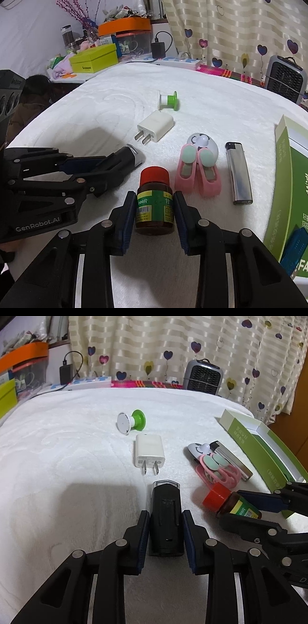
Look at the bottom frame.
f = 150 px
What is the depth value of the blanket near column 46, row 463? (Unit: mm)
147 mm

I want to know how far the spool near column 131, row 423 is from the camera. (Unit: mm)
199 mm

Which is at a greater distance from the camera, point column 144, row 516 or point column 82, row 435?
point column 82, row 435

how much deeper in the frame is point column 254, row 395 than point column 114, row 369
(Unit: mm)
203 mm

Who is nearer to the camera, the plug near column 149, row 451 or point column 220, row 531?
point column 220, row 531

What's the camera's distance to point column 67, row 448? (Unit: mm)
168 mm

